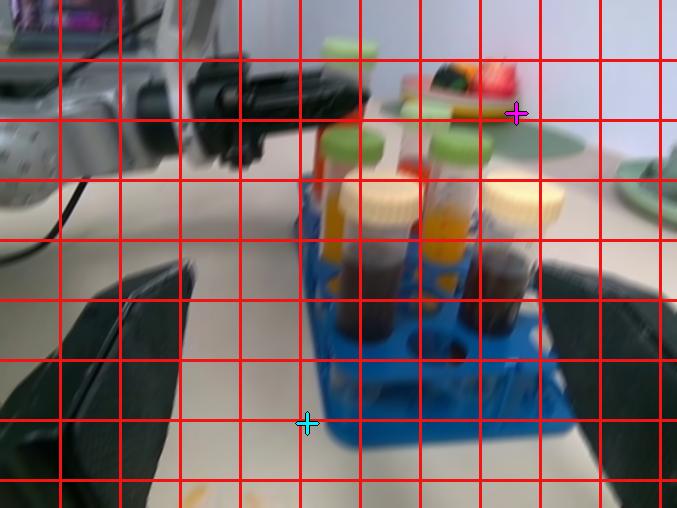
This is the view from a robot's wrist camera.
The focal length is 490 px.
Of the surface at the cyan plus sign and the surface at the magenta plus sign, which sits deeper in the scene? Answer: the surface at the magenta plus sign
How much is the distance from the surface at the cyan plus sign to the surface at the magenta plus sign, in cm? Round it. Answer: roughly 74 centimetres
